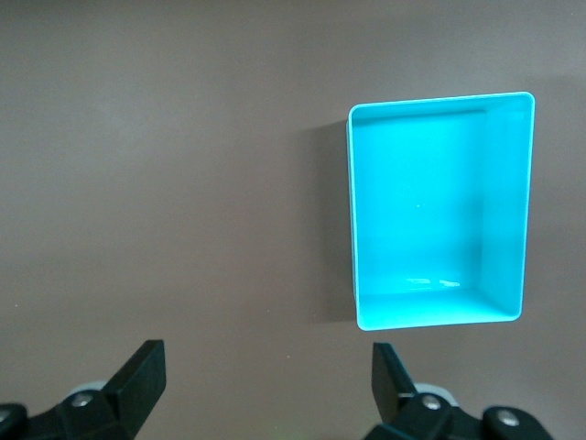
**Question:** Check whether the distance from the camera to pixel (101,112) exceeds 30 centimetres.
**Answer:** yes

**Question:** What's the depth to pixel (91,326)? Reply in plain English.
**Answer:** The camera is separated from pixel (91,326) by 63.5 centimetres.

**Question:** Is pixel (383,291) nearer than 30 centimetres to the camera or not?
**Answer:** no

